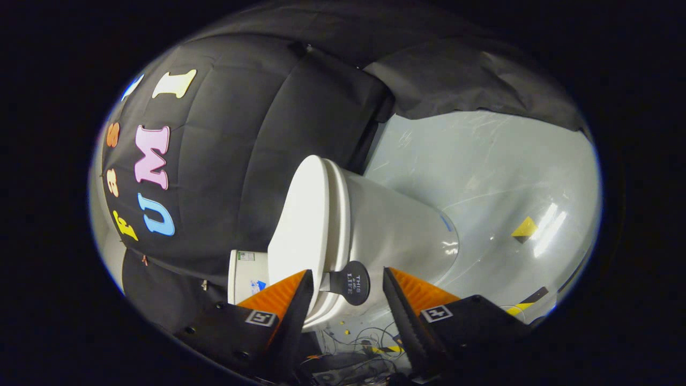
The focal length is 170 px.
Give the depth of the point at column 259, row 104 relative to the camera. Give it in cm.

About 56.4 centimetres from the camera.

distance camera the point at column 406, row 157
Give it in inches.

The point at column 406, row 157 sits about 24.0 inches away.

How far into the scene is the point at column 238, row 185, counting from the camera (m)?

0.725 metres, roughly.

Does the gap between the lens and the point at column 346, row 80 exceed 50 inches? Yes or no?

No

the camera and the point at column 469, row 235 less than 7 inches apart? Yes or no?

No

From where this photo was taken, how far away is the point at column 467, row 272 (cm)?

Somewhere near 31.4 centimetres.

